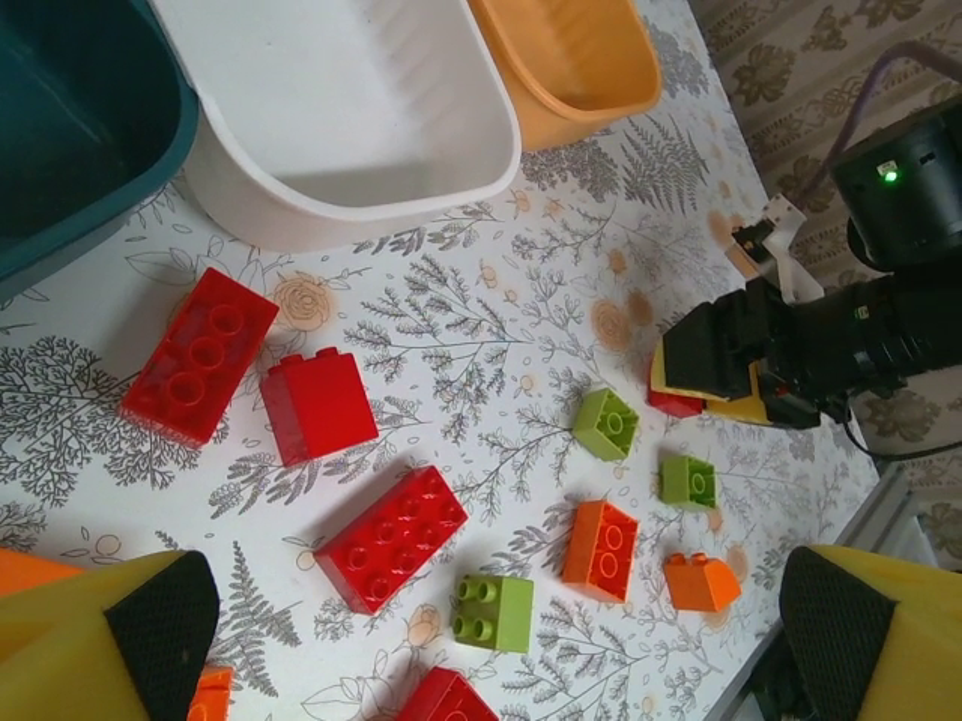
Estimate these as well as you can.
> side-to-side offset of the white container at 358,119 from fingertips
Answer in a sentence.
Compared with the fingertips, the white container sits off to the side by 2.9 inches to the left.
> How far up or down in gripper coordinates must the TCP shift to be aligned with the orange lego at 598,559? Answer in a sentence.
For the arm to point straight at the orange lego at 598,559, its up/down shift in the gripper's frame is 6.4 inches down.
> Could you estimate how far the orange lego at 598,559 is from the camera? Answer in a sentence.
In this image, the depth of the orange lego at 598,559 is roughly 12.5 inches.
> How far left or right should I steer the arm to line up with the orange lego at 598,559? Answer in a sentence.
Measured sideways from the fingers, the position of the orange lego at 598,559 is 2.3 inches to the right.
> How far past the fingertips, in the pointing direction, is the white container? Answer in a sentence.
The gripper's remaining advance to be level with the white container is 10.8 inches.
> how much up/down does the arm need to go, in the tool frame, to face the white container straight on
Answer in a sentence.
Viewed through the wrist-mounted camera, the white container is displaced vertically from the gripper's boresight by 2.0 inches up.
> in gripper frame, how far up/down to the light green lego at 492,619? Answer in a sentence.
For the arm to point straight at the light green lego at 492,619, its up/down shift in the gripper's frame is 5.8 inches down.
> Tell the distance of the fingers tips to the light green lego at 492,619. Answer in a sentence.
From the end effector fingertips to the light green lego at 492,619 it is 7.3 inches.
